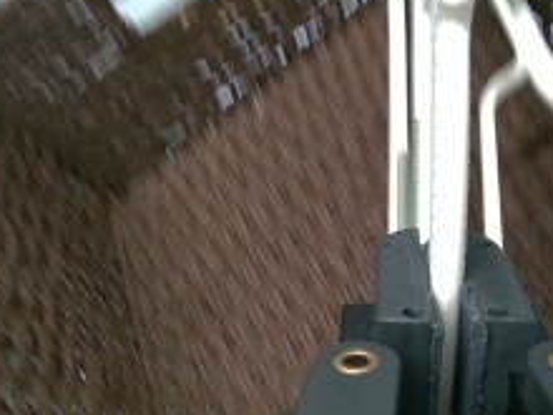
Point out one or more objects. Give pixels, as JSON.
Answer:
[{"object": "white hanger", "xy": [446, 132]}]

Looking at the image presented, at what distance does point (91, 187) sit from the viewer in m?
0.351

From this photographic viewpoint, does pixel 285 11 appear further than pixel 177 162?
No

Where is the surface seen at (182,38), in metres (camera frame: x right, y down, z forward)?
(-0.048, -0.090, 0.313)

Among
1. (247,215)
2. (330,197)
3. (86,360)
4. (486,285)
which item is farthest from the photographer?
(247,215)

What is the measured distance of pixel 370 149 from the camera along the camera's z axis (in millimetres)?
281

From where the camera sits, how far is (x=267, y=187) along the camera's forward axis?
1.002ft

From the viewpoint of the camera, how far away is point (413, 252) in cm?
10.1

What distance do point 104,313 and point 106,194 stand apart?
93 millimetres

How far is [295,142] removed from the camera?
1.015 feet

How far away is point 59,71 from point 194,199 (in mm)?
92

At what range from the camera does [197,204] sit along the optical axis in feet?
1.071

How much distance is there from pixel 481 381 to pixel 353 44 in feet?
0.891

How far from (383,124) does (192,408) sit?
17.1 centimetres

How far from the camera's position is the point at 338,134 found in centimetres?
29.6

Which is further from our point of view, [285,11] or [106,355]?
[285,11]

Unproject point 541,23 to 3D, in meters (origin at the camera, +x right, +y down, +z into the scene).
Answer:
(0.123, -0.086, 0.241)

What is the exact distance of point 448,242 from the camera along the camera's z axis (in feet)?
0.283
